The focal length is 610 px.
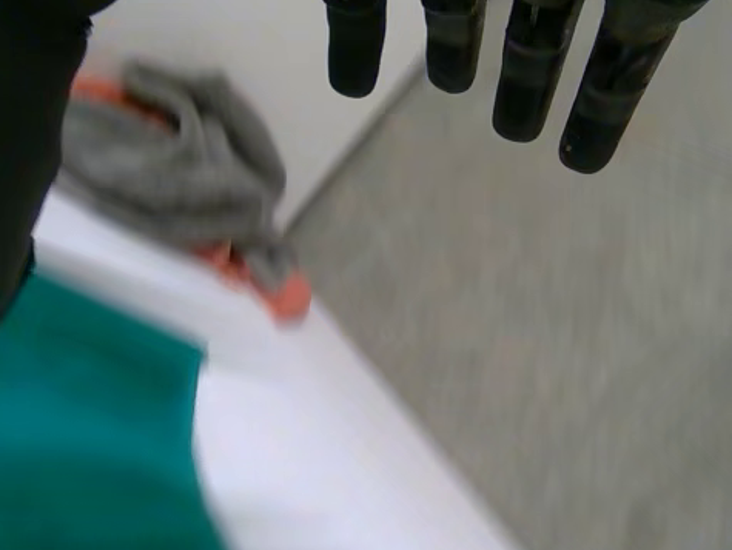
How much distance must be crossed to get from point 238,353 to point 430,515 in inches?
8.47

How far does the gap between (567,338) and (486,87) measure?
352 mm

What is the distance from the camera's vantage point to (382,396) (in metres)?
0.705

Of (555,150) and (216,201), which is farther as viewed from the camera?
(555,150)

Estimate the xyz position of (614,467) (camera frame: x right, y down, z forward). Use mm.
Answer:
(237, 185, 584)

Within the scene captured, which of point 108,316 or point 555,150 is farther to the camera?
point 555,150

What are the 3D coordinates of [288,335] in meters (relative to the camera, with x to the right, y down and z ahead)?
(-0.081, 0.063, 0.630)

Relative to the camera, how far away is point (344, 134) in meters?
0.866

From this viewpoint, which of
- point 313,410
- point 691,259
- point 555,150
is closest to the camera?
point 313,410

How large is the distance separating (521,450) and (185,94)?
50.1 cm

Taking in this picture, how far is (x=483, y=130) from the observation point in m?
0.787

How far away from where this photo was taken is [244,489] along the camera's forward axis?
0.347m

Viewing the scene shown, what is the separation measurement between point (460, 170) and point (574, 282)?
0.214 metres

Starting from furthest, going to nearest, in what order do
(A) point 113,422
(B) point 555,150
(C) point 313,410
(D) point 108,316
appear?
(B) point 555,150 > (C) point 313,410 > (D) point 108,316 > (A) point 113,422

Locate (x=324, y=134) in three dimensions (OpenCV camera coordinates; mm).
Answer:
(-58, -192, 846)

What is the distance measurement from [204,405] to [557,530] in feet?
1.288

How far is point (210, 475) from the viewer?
336 mm

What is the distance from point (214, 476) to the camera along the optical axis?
0.337 metres

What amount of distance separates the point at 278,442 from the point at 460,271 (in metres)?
0.385

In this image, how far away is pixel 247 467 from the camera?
370 mm

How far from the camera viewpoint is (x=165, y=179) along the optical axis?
0.532 metres

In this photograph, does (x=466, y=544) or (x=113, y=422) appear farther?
(x=466, y=544)

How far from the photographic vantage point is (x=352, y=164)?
0.896 metres
